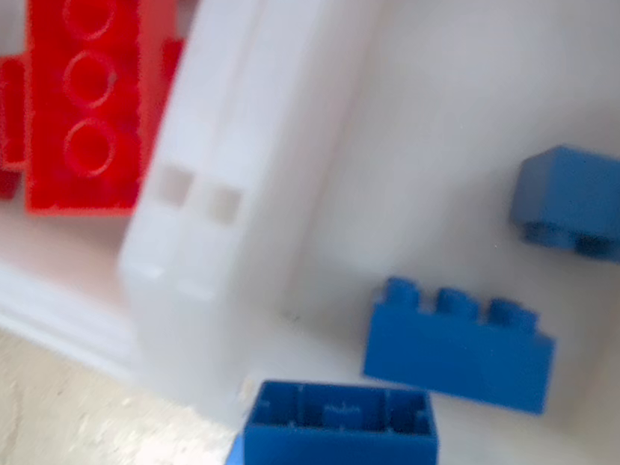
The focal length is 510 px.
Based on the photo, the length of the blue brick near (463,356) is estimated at 4.8 cm.
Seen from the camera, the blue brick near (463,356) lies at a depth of 13.3 cm.
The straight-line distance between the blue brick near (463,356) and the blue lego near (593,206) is 4.9 cm.
